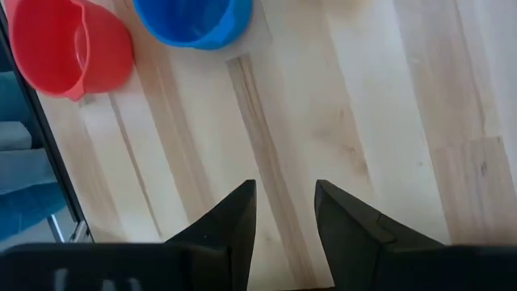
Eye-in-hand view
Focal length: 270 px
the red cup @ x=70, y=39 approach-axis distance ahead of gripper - 0.17 m.
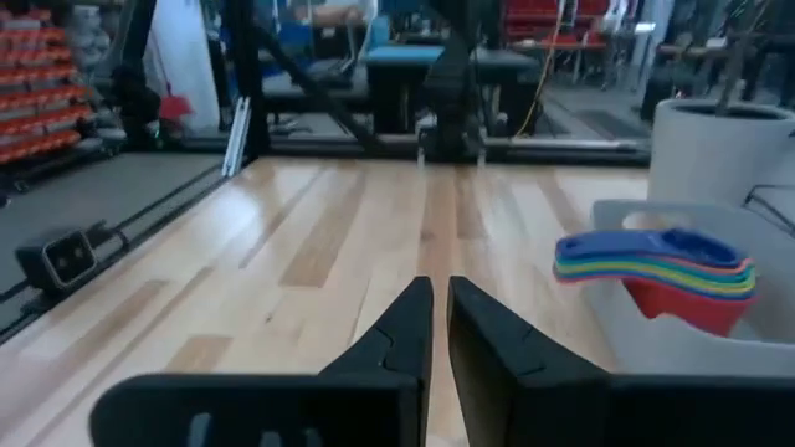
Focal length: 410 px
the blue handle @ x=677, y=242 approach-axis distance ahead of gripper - 0.20 m.
